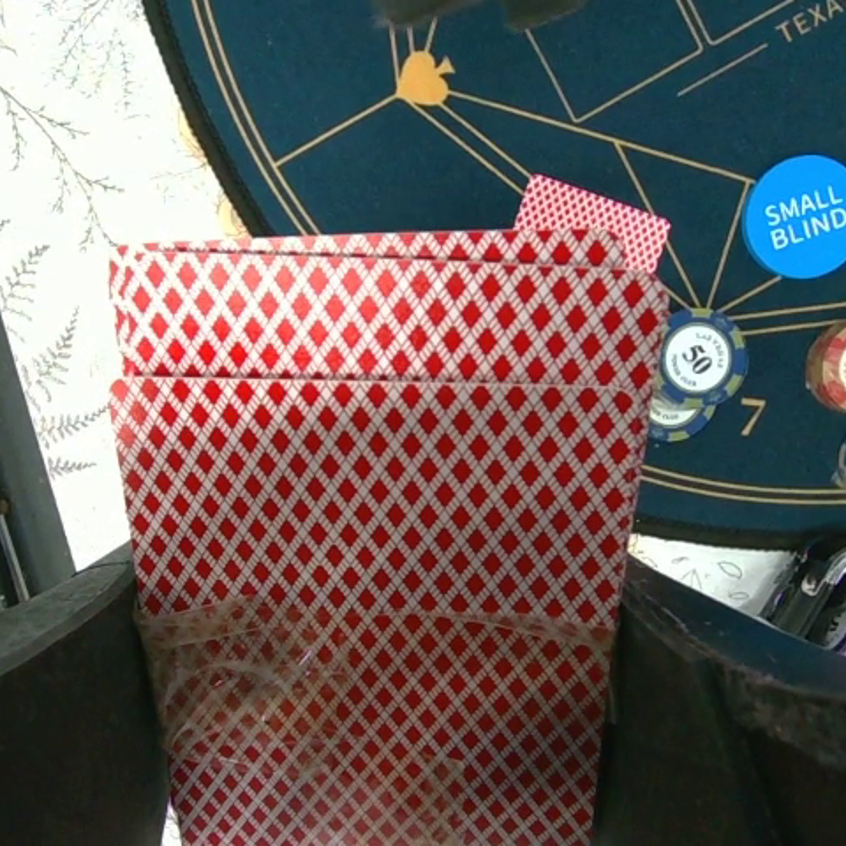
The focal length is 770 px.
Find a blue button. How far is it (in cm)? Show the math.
Location: (806, 201)
Edge pixels: (806, 155), (806, 277)
Size in pixels = 277 − 155 = 122 px
Real size ≈ 5.0 cm
Depth = focal length × real size ÷ size in pixels = 770 × 5.0 ÷ 122 = 31.6 cm
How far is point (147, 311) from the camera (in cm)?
9.3
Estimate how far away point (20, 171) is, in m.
0.321
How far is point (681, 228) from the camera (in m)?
0.320
